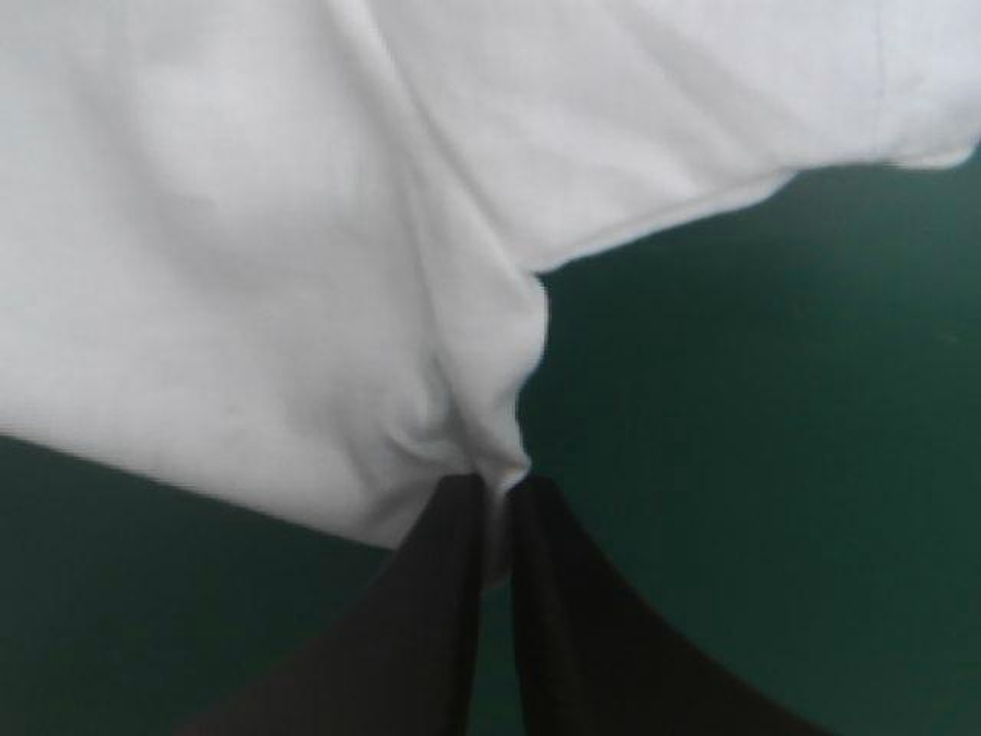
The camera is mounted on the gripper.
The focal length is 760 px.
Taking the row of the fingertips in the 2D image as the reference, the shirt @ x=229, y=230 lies above it.
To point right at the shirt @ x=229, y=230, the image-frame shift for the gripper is up.
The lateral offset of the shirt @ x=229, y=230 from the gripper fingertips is 4.4 cm left.
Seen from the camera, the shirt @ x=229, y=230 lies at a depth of 12.4 cm.
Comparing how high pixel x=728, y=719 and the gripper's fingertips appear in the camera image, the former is lower.
